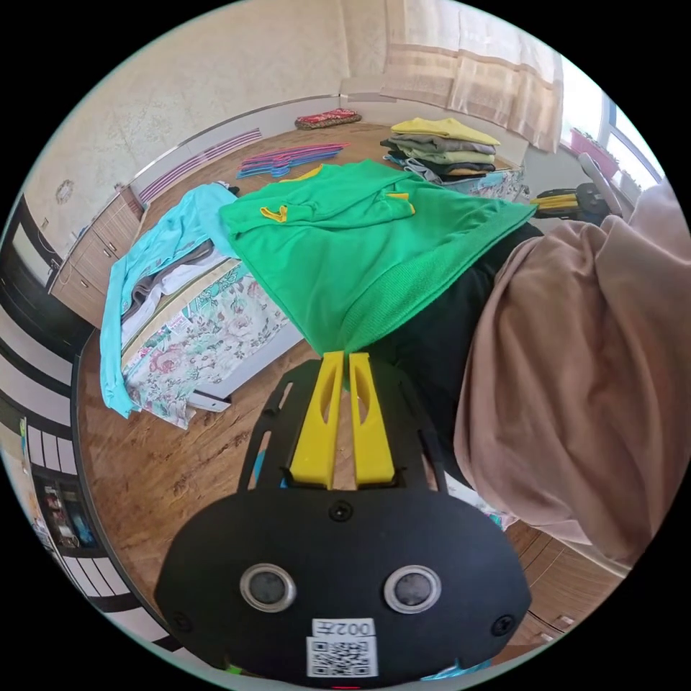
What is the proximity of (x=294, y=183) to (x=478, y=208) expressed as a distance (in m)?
0.52

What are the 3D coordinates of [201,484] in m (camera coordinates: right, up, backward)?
(-0.686, -0.614, -0.665)

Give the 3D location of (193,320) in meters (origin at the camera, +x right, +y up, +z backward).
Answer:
(-0.348, 0.070, -0.373)

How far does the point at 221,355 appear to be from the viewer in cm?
50.9

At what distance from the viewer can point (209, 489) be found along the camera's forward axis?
0.66 metres

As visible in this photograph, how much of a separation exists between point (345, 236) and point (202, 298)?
32.2 centimetres

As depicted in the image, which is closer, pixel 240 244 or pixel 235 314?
pixel 240 244

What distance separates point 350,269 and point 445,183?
1.875ft

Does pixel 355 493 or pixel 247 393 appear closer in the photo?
pixel 355 493

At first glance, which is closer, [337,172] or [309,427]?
[309,427]

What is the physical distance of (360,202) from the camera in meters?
0.39

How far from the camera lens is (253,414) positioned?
2.582 ft

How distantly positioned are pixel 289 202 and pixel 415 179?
355mm

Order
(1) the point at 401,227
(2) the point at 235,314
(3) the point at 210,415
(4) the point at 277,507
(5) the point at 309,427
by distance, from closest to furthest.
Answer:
(4) the point at 277,507, (5) the point at 309,427, (1) the point at 401,227, (2) the point at 235,314, (3) the point at 210,415

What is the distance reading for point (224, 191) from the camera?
1.516ft

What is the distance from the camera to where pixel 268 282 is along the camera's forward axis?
0.32 meters

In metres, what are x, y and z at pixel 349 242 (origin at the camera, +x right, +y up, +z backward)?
(0.001, 0.194, -0.332)

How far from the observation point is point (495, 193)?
745 mm

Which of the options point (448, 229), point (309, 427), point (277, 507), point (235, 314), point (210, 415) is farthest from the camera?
point (210, 415)

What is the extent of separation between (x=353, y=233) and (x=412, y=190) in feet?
0.80

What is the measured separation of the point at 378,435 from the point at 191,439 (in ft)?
3.62

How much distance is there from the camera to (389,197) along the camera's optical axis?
397 millimetres

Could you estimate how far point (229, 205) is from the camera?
0.40m
